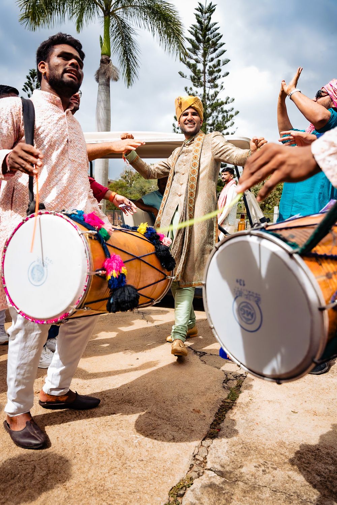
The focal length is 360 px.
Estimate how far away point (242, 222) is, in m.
7.730
